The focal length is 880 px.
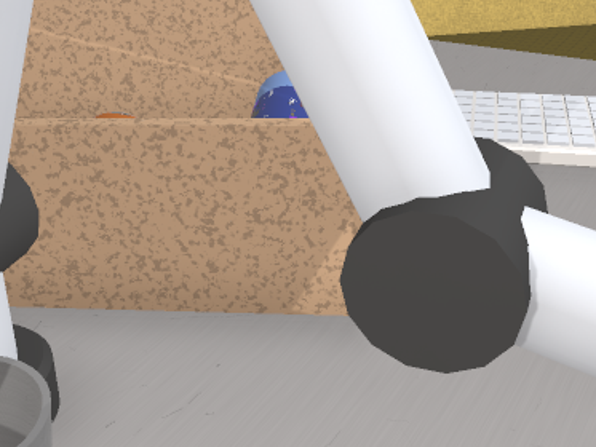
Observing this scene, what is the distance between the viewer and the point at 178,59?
0.76 meters

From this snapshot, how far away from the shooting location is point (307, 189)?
48.8 centimetres

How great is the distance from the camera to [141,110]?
30.75 inches

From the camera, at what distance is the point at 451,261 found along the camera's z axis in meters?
0.28

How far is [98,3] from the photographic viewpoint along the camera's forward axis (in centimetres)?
73.7

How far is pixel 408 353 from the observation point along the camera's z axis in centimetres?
30.5

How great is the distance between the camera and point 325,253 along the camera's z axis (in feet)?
1.66

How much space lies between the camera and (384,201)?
0.29 metres
